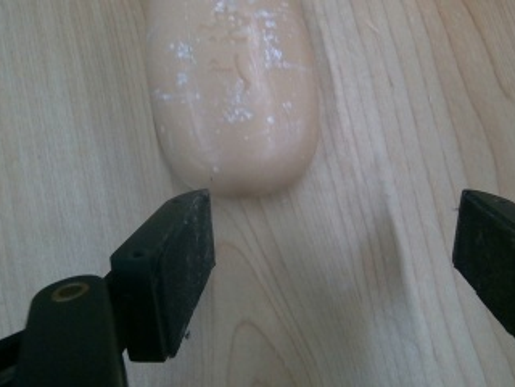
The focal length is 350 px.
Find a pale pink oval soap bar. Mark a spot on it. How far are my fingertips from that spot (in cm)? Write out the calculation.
Where the fingertips would meet: pixel (334, 213), depth: about 11.2 cm
Pale pink oval soap bar: pixel (230, 57), depth: about 11.3 cm
Forward = object depth - fingertip depth = 11.3 - 11.2 = 0.1 cm
Right of the fingertips: about -3.3 cm
Down from the fingertips: about -5.1 cm
Total distance = sqrt(forward^2 + right^2 + down^2) = sqrt(0.1^2 + (-3.3)^2 + (-5.1)^2) = 6.1 cm
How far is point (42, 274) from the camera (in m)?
0.125
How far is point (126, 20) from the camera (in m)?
0.142
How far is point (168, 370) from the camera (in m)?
0.123
